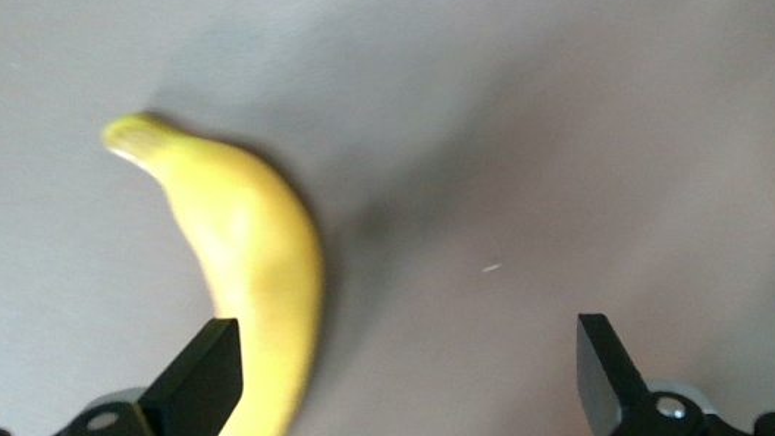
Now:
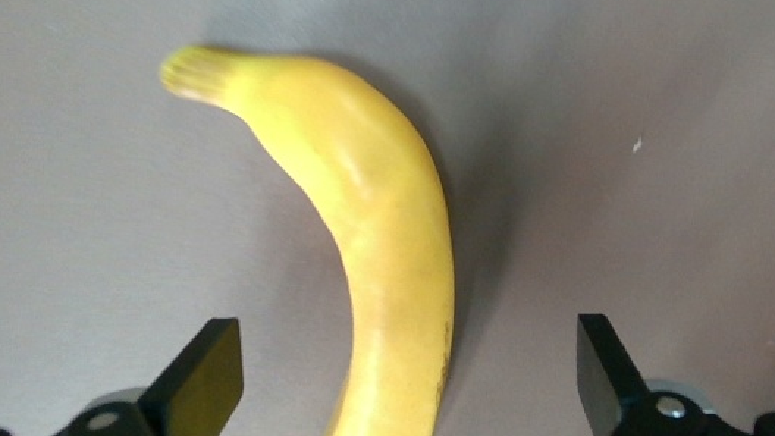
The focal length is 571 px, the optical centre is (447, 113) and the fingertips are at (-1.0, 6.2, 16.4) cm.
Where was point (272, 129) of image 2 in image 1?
[182, 204]
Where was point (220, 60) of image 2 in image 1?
[155, 134]
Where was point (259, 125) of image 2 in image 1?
[173, 192]
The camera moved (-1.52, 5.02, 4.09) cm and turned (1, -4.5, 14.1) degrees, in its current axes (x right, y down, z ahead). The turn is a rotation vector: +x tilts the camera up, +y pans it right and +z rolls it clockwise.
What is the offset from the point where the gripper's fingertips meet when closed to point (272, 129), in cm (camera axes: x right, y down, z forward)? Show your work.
Match in image 1: (182, 204)
Lens distortion: small
Without the rotation = (182, 204) rotated by (-1, 4.5, -14.1) degrees = (263, 266)
Disparity in y = 266 - 129 = 137 px
Pixels from centre = 266 - 113 = 153 px
Depth = (focal length * move down - pixels from centre * move ahead) / disparity = (571 * 5.02 - 153 * 4.09) / 137 = (2866.42 - 625.77) / 137 = 2240.65 / 137 = 16.4 cm
Right of the camera = (x - centre x) * depth / focal length = (272 - 447) * 16.4 / 571 = -5.0 cm
Down from the camera = (y - centre y) * depth / focal length = (129 - 113) * 16.4 / 571 = 0.5 cm
Offset = (right, down, depth) - fingertips = (-5.0, 0.5, 16.4) - (-1.0, 6.2, 16.4) = (-4.0, -5.7, 0.0) cm
Between the fingers? no
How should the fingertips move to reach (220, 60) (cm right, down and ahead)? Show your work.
Match in image 1: (155, 134)
Lens distortion: small
Without the rotation = (155, 134) rotated by (-1, 4.5, -14.1) degrees = (223, 206)
Disparity in y = 206 - 60 = 146 px
Pixels from centre = 206 - 113 = 93 px
Depth = (focal length * move down - pixels from centre * move ahead) / disparity = (571 * 5.02 - 93 * 4.09) / 146 = (2866.42 - 380.37) / 146 = 2486.05 / 146 = 17.0 cm
Right of the camera = (x - centre x) * depth / focal length = (220 - 447) * 17.0 / 571 = -6.8 cm
Down from the camera = (y - centre y) * depth / focal length = (60 - 113) * 17.0 / 571 = -1.6 cm
Offset = (right, down, depth) - fingertips = (-6.8, -1.6, 17.0) - (-1.0, 6.2, 16.4) = (-5.8, -7.8, 0.6) cm
Between the fingers? no
